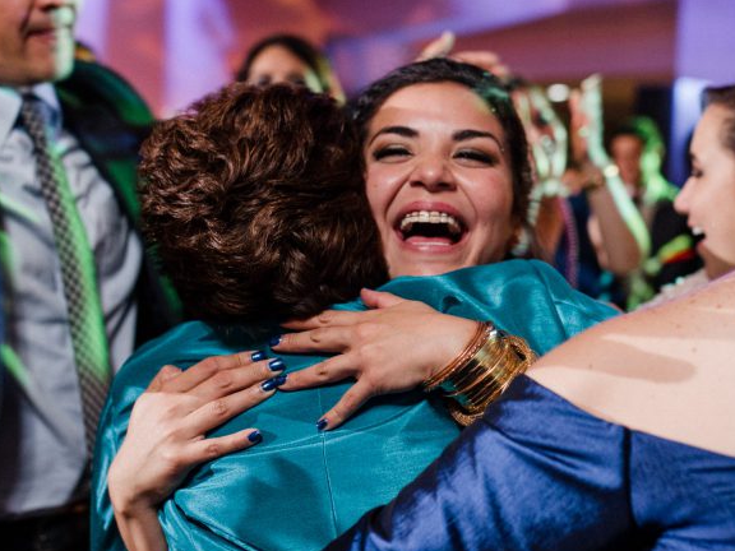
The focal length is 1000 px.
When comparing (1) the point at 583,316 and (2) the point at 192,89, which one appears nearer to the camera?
(1) the point at 583,316

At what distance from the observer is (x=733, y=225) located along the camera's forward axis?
212 cm

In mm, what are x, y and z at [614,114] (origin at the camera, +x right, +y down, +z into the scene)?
(2088, -1364, 8296)

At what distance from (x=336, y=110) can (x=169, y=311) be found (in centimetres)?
77

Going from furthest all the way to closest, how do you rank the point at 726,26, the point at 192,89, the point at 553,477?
the point at 192,89, the point at 726,26, the point at 553,477

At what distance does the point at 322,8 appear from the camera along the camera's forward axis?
8941 millimetres

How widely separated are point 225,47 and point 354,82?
3.92ft

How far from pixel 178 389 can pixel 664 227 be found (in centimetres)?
240

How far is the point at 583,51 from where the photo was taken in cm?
827

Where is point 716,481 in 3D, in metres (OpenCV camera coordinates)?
(0.30, 0.18, 0.86)

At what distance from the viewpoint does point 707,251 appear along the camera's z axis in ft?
7.15

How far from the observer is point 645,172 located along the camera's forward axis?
5.22 m

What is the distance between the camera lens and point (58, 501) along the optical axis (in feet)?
6.36

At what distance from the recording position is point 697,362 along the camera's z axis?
2.89ft

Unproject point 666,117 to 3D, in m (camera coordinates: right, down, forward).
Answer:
(2.22, -1.17, 7.27)

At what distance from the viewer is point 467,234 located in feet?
5.35

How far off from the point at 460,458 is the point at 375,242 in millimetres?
527

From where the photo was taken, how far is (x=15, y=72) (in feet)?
6.72

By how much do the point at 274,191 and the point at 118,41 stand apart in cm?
727

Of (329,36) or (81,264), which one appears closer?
(81,264)

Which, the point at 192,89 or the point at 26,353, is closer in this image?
the point at 26,353

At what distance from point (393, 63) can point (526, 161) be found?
7.36 m

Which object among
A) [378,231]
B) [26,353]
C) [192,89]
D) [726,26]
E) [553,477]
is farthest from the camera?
[192,89]
